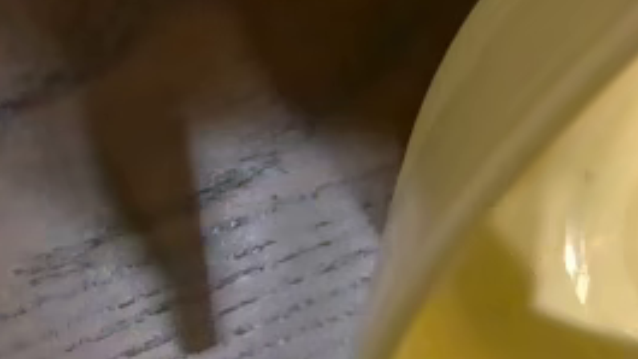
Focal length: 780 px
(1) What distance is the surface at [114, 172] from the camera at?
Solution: I'd estimate 0.091 meters.
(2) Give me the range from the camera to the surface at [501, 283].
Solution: 0.094 meters, roughly.
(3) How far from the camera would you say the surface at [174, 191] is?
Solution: Maybe 0.093 meters.
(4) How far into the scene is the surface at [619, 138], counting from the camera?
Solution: Roughly 0.084 meters from the viewpoint.
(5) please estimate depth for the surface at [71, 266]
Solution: 0.098 meters, roughly.
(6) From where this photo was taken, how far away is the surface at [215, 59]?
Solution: That's 0.084 meters.
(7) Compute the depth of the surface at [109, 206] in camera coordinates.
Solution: Looks like 0.094 meters.
